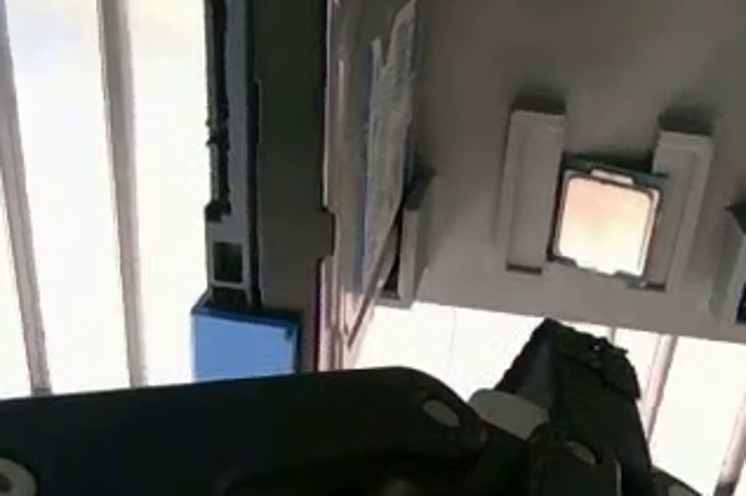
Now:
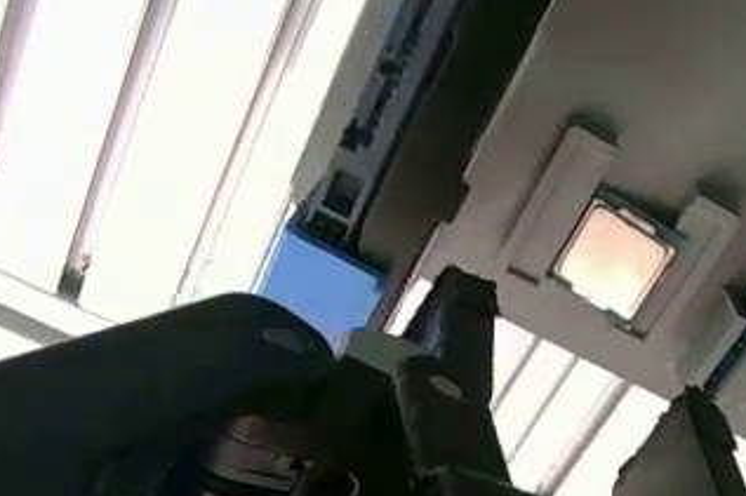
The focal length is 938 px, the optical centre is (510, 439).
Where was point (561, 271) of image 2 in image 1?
[560, 251]
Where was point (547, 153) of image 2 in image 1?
[502, 146]
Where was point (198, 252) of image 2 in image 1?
hidden
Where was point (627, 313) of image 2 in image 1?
[637, 270]
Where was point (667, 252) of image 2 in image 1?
[652, 197]
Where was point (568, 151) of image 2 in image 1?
[519, 137]
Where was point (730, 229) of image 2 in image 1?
[707, 152]
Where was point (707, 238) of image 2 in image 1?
[688, 169]
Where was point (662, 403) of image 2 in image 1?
[715, 344]
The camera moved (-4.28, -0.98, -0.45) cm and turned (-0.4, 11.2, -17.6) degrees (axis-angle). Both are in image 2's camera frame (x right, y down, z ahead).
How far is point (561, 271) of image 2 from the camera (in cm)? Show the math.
Match in image 1: (560, 251)
Lens distortion: small
Without the rotation = (560, 251) rotated by (0.4, -11.2, 17.6) degrees = (435, 240)
Parallax in x = 435 - 561 = -126 px
Pixels from centre = 435 - 510 = -75 px
Depth = (focal length · move right - pixels from centre · move ahead) / parallax = (938 · (-4.28) - (-75) · (-0.45)) / (-126) = (-4014.64 - 33.75) / (-126) = -4048.39 / (-126) = 32.1 cm
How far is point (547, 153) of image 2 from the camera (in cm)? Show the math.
Match in image 1: (502, 146)
Lens distortion: small
Without the rotation = (502, 146) rotated by (0.4, -11.2, 17.6) degrees = (411, 119)
Parallax in x = 411 - 547 = -136 px
Pixels from centre = 411 - 510 = -99 px
Depth = (focal length · move right - pixels from centre · move ahead) / parallax = (938 · (-4.28) - (-99) · (-0.45)) / (-136) = (-4014.64 - 44.55) / (-136) = -4059.19 / (-136) = 29.8 cm
